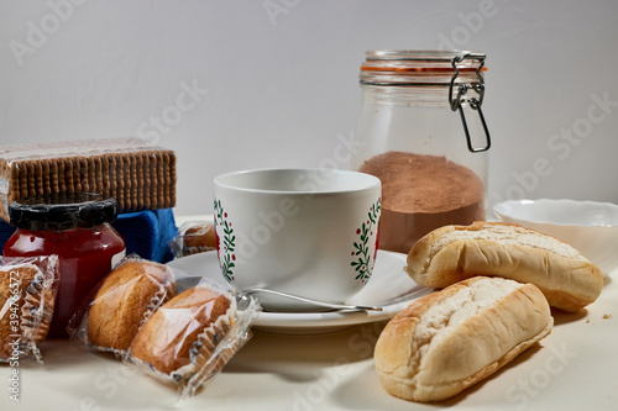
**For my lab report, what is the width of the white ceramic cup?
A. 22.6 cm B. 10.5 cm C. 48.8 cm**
B

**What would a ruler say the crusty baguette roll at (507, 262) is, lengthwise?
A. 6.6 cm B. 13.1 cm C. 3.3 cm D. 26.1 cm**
B

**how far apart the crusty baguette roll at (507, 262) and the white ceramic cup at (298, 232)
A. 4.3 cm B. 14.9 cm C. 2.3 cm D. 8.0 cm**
B

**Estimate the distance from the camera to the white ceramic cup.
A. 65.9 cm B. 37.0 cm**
A

